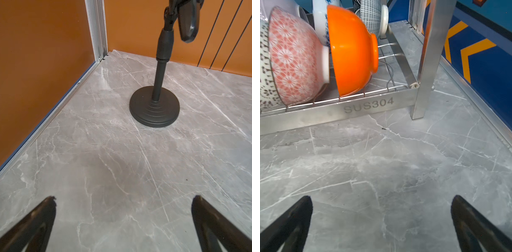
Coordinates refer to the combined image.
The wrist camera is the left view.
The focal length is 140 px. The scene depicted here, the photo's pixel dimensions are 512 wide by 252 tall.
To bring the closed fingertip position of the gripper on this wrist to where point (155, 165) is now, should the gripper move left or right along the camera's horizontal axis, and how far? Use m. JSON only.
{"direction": "right", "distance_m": 0.051}

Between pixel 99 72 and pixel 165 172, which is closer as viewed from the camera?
pixel 165 172

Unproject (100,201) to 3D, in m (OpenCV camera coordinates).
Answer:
(-0.040, 0.107, 0.216)

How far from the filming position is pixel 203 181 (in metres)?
0.23

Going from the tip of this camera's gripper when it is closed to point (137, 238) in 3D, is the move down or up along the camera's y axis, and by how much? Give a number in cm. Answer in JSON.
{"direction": "down", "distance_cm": 9.1}

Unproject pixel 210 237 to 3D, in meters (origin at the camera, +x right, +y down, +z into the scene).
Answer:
(0.048, 0.059, 0.081)

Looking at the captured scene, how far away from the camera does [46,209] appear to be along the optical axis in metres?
0.09

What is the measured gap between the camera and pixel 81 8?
1.281 ft

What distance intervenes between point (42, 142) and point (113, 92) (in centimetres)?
19.0

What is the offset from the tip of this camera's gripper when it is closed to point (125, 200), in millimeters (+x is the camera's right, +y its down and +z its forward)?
(0, 57, 120)

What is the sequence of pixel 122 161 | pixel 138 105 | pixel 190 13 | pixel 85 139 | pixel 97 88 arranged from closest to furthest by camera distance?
pixel 190 13 < pixel 122 161 < pixel 85 139 < pixel 138 105 < pixel 97 88

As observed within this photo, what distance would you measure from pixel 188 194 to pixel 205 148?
0.298 ft

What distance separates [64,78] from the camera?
15.06 inches

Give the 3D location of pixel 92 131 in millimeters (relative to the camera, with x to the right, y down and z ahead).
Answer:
(-70, 10, 290)

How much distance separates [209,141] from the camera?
27.6 cm

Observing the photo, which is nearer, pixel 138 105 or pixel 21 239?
pixel 21 239

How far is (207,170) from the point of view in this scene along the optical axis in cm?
24.3

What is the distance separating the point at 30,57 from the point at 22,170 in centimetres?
20.9

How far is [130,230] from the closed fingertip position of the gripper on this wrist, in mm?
130

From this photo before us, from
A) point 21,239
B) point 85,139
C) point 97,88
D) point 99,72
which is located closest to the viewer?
point 21,239

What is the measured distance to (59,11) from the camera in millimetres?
324

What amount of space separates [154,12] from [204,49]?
17.6 cm

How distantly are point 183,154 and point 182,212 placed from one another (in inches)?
3.51

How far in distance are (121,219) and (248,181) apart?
0.21m

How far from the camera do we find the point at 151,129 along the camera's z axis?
0.29 m

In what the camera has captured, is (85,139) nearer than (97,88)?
Yes

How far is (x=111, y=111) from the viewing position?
12.64 inches
